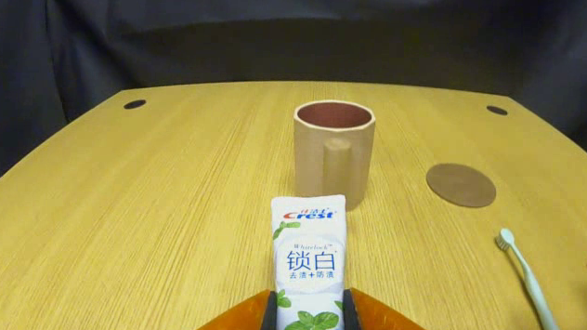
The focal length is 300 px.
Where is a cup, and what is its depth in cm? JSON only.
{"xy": [329, 165], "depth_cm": 23.9}
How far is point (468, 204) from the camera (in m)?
0.28
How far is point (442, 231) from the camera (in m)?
0.25
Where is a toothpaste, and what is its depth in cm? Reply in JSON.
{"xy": [308, 217], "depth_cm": 14.3}
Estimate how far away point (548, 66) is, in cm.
54.7
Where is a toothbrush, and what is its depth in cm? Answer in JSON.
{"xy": [506, 242], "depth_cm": 22.0}
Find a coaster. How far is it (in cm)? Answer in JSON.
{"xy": [457, 181], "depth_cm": 31.6}
